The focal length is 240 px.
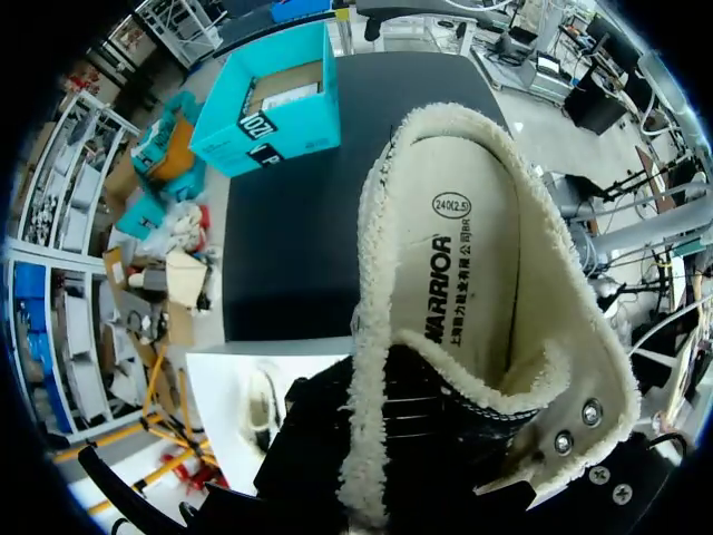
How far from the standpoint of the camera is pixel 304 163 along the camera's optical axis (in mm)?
450

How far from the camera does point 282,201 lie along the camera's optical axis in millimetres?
446

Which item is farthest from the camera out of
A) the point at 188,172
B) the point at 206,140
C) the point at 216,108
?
the point at 188,172

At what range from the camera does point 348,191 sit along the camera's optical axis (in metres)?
0.43

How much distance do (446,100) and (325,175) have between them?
1.184 ft

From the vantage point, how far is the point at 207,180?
1332 mm

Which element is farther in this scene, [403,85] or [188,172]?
[188,172]

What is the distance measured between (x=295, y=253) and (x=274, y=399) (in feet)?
0.92

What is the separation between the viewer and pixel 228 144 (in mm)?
348

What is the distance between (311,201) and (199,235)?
121.9 centimetres

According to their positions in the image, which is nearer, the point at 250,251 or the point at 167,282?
the point at 250,251

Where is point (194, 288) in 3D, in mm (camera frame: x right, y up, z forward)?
(-1009, -70, 1106)

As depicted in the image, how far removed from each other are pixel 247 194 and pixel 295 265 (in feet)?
0.70

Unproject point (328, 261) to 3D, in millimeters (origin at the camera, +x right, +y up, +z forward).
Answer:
(-71, 27, 425)

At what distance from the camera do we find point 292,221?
0.44m

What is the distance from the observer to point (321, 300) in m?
0.42

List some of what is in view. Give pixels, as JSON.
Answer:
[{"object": "shoe", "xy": [479, 280]}]

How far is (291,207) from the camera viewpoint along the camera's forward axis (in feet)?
1.45
